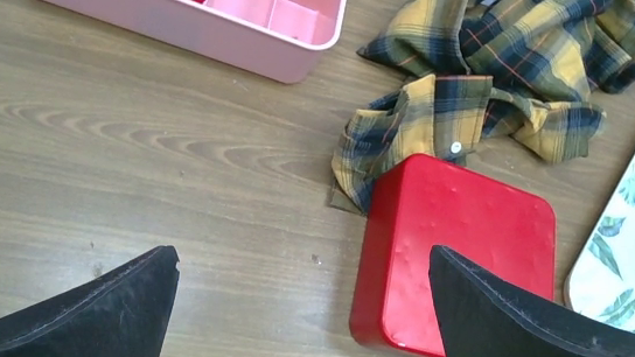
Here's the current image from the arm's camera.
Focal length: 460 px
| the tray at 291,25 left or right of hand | Left |
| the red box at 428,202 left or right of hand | Right |
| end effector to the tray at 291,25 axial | 39.2 centimetres |
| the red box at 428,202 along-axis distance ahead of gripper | 19.0 centimetres |
